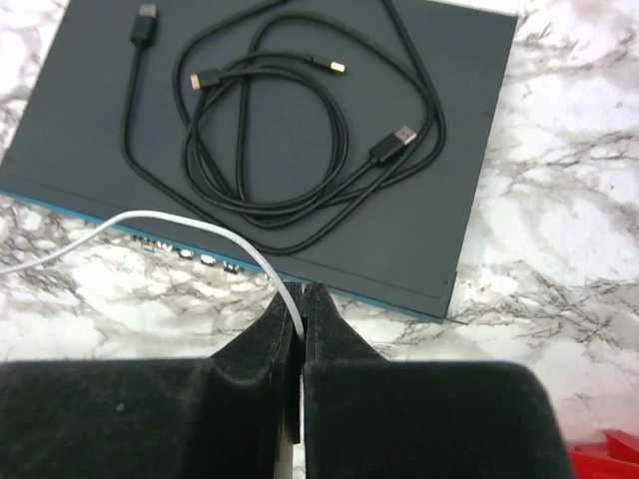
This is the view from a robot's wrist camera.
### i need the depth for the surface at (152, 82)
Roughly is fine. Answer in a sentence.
The distance between the lens and the surface at (152, 82) is 38 cm.

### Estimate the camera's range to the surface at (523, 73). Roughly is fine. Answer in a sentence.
From the look of it, the surface at (523, 73) is 39 cm from the camera.

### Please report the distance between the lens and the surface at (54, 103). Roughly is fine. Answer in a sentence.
From the look of it, the surface at (54, 103) is 39 cm from the camera.

